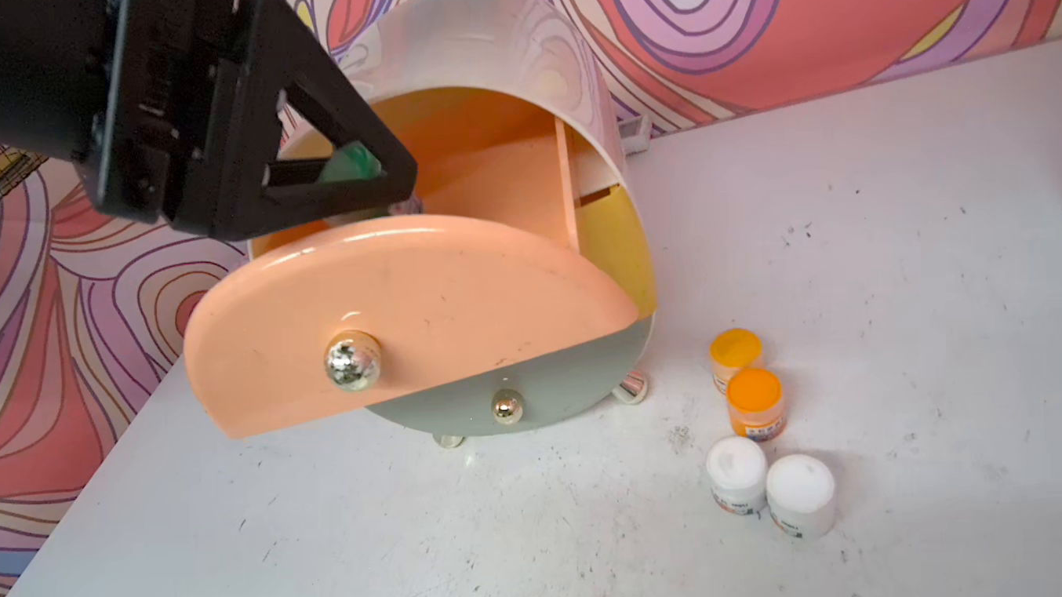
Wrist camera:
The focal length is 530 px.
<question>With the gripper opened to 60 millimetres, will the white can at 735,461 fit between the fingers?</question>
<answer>Yes</answer>
